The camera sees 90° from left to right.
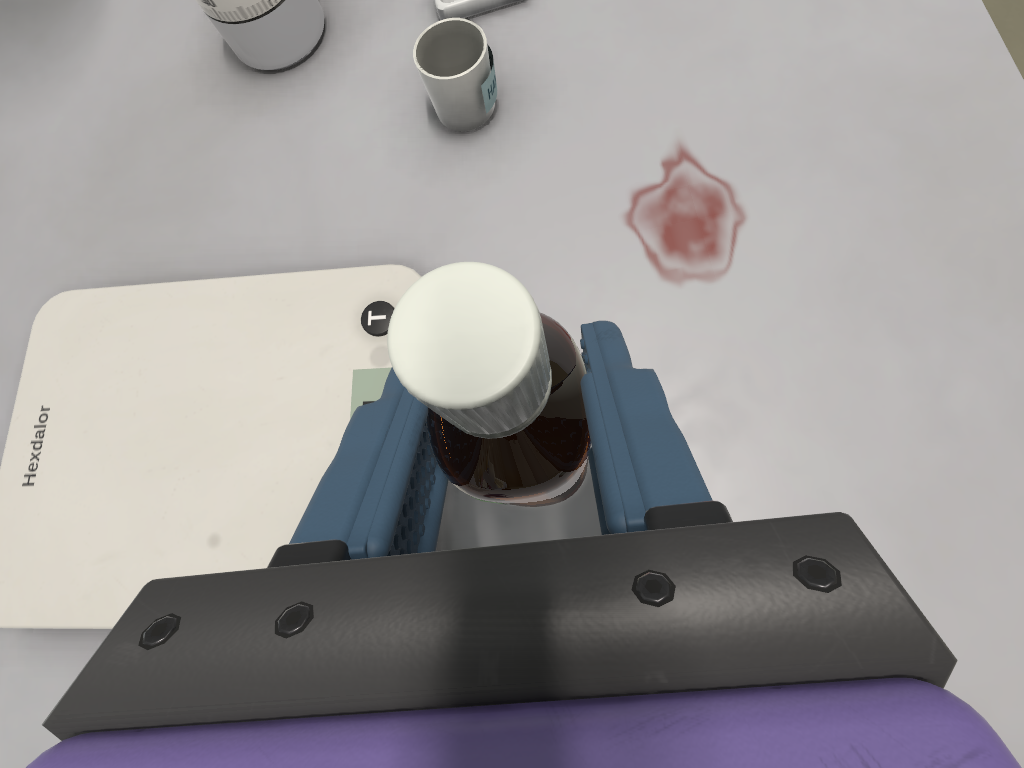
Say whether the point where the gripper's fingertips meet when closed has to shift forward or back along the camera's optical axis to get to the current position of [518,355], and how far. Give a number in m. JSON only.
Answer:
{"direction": "back", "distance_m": 0.076}

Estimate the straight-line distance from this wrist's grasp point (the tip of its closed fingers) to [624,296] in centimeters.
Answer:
12.4

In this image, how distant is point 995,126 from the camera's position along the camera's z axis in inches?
9.97

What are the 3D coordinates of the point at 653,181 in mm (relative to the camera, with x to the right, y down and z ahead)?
(74, -107, 269)

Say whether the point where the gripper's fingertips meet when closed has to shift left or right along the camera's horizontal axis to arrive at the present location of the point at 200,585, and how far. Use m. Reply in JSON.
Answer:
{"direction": "left", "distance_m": 0.043}

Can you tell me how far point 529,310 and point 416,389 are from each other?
0.070 ft

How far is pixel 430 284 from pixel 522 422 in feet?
0.107

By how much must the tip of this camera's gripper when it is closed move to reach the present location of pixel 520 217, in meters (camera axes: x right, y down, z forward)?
(0.004, -0.086, 0.121)

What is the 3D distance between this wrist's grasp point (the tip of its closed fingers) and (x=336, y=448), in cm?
12.1

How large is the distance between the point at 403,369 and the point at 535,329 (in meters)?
0.021

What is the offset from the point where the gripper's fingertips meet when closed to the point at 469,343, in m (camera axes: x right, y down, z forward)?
(-0.007, -0.004, -0.074)

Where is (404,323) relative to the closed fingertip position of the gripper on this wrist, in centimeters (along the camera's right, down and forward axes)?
(-1.7, -0.7, -7.2)

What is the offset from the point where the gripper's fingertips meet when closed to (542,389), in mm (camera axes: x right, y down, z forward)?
(5, 4, -60)

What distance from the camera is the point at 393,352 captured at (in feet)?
0.264

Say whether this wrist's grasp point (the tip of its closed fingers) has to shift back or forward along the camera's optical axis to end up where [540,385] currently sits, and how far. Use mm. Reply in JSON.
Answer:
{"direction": "back", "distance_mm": 63}

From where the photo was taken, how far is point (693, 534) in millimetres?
64

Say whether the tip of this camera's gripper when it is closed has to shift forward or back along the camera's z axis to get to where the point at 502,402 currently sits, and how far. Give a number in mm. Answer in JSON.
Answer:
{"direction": "back", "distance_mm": 73}

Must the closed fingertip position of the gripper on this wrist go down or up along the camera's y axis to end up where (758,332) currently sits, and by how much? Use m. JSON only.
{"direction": "up", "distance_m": 0.022}

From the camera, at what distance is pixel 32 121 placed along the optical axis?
13.29 inches

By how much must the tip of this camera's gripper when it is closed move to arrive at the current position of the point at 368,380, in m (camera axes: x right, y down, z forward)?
(-0.068, 0.001, 0.089)
